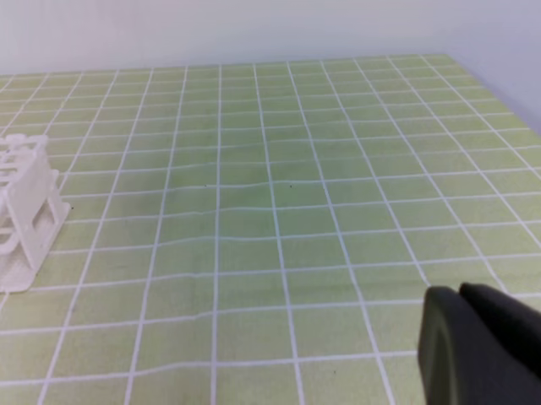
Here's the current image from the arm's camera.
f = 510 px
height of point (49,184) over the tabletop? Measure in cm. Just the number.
4.4
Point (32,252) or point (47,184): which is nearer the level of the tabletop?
point (32,252)
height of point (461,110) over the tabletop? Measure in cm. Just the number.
0.0
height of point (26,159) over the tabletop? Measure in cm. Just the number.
7.1
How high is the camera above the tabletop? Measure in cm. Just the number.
23.6
